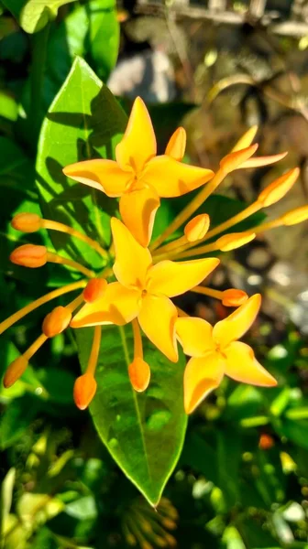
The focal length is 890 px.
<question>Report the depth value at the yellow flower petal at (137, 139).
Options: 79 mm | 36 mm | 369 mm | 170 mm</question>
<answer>170 mm</answer>
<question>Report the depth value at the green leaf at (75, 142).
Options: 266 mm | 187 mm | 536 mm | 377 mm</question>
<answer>187 mm</answer>
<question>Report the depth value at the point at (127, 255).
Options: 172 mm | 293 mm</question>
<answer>172 mm</answer>
